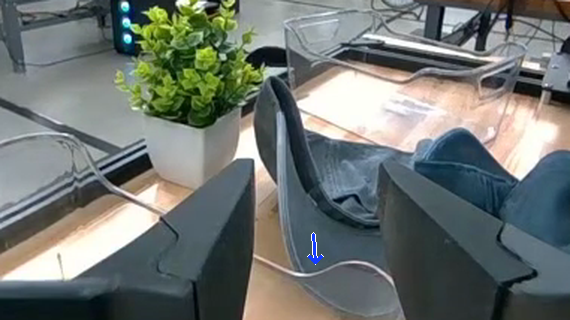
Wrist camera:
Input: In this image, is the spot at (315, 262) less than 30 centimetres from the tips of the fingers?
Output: Yes.
